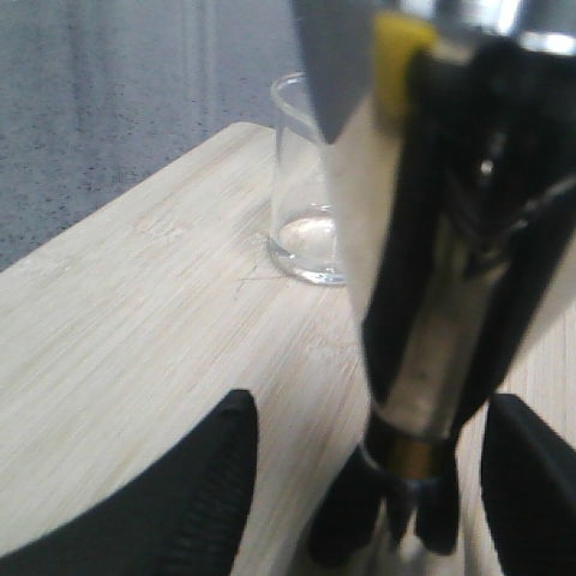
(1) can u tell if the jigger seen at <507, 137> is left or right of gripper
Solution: right
